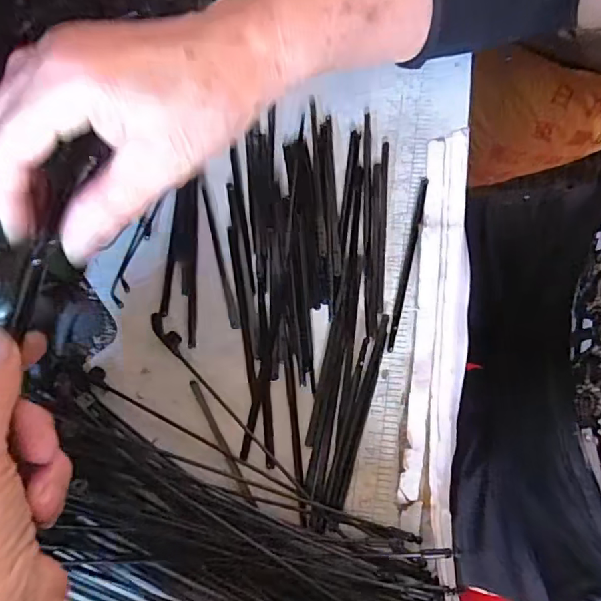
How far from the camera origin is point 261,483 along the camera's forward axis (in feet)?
0.81

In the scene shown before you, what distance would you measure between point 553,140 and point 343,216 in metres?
0.51

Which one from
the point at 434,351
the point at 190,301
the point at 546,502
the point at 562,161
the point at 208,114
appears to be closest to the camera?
the point at 208,114

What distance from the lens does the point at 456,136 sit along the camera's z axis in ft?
0.96

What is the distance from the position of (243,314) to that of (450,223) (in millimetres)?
121

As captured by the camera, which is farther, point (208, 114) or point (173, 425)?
point (173, 425)

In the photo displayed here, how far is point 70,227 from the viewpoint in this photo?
0.23m

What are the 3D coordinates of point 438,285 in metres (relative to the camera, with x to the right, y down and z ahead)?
(0.072, -0.008, 0.264)

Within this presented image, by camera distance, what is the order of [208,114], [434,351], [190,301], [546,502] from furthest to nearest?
[546,502]
[190,301]
[434,351]
[208,114]

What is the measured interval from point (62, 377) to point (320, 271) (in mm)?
145

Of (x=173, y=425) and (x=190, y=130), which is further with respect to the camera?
(x=173, y=425)

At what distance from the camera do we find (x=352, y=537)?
23.0 centimetres

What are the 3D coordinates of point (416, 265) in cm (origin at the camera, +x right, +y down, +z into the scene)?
(6.2, -1.8, 27.0)

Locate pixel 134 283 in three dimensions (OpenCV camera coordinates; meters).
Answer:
(-0.091, -0.009, 0.295)

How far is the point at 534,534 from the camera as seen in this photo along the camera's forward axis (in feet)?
1.09

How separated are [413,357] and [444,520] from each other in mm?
79

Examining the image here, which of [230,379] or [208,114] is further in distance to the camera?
[230,379]

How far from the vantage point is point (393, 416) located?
0.819 feet

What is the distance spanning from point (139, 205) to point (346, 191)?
0.11 metres

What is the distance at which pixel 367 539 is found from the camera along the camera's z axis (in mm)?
228

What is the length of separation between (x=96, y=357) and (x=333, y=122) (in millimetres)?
187

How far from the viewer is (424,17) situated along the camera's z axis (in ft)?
0.87

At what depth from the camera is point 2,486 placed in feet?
0.55
